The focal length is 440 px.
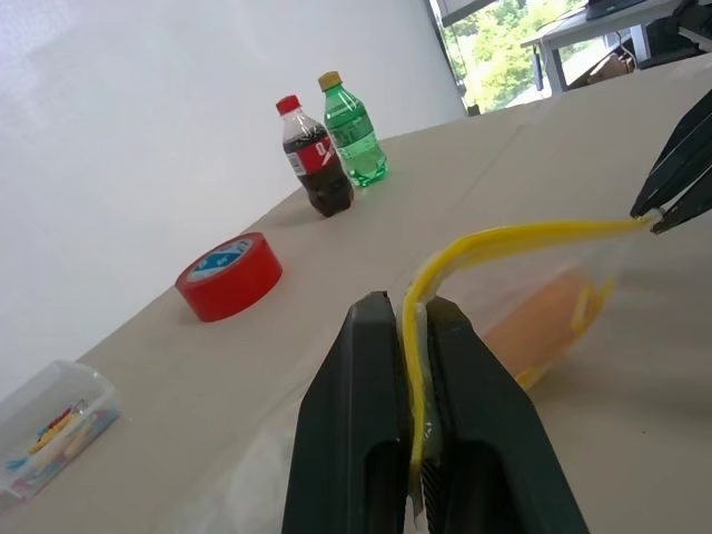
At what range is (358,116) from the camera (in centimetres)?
57.3

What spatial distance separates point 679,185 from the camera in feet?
0.568

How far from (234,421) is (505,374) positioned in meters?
0.264

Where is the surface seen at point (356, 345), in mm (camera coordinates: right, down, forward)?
(0, 12, 70)

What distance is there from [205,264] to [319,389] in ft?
1.493

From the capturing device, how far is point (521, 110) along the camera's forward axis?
60.5 cm

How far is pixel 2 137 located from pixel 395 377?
77.3 centimetres

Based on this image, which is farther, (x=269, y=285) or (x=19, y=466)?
(x=269, y=285)

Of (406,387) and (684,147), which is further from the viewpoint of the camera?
(684,147)

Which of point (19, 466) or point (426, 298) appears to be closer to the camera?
point (426, 298)

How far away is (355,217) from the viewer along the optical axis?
531mm

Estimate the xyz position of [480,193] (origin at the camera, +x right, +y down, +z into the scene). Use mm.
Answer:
(121, -77, 434)

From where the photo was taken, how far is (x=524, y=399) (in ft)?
0.207

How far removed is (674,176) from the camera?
0.565 feet

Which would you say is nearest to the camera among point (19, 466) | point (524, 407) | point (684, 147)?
point (524, 407)

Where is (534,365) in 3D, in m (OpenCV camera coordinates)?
(0.083, 0.044, 0.205)

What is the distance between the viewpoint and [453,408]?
6.0cm

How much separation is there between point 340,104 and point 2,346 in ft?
1.964

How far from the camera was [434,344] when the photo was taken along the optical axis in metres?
0.072

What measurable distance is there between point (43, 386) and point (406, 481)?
455 mm

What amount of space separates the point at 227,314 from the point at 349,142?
0.279 m

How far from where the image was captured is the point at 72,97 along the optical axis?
2.195ft

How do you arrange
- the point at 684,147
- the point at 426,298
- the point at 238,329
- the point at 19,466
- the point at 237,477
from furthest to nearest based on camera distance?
the point at 238,329, the point at 19,466, the point at 237,477, the point at 684,147, the point at 426,298
